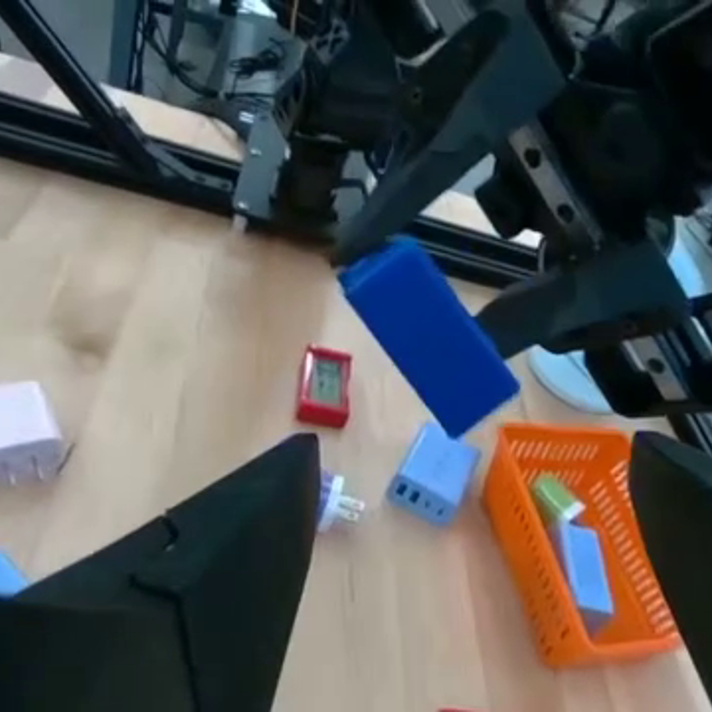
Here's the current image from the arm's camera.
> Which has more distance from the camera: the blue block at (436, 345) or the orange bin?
The orange bin
